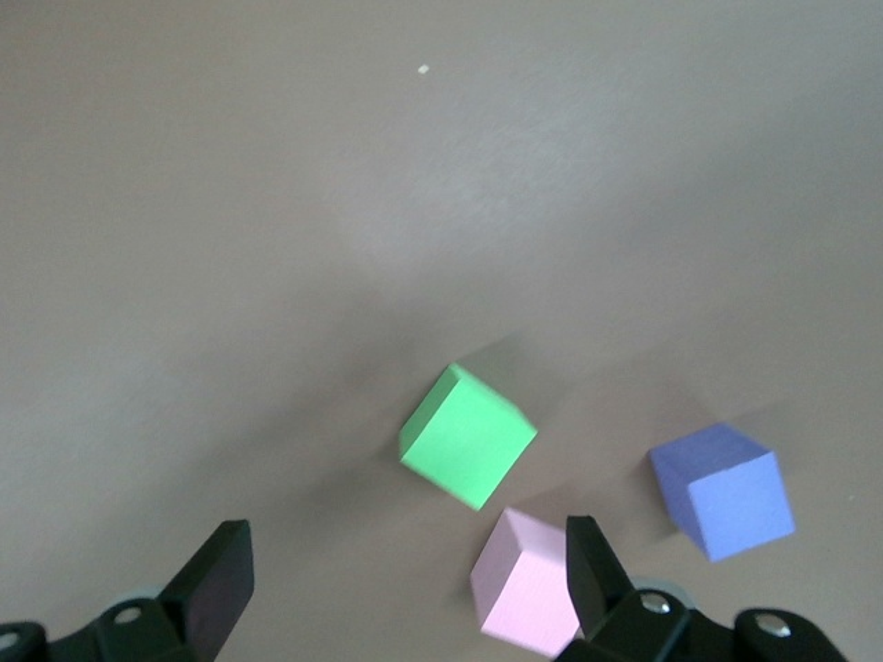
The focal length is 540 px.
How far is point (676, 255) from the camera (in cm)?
37.7
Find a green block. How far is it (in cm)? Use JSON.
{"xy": [464, 437], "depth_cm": 32.9}
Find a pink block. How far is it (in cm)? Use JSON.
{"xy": [519, 573], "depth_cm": 34.1}
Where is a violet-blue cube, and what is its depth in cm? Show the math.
Pixel: (722, 486)
Opposite edges: (702, 431), (746, 550)
Size in the image = sqrt((746 - 702)^2 + (550 - 431)^2) = 127 px
True size: about 8.2 cm
Depth = focal length * true size / size in the image = 540 * 8.2 / 127 = 34.9 cm
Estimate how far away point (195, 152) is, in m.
0.35
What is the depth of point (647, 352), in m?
0.39
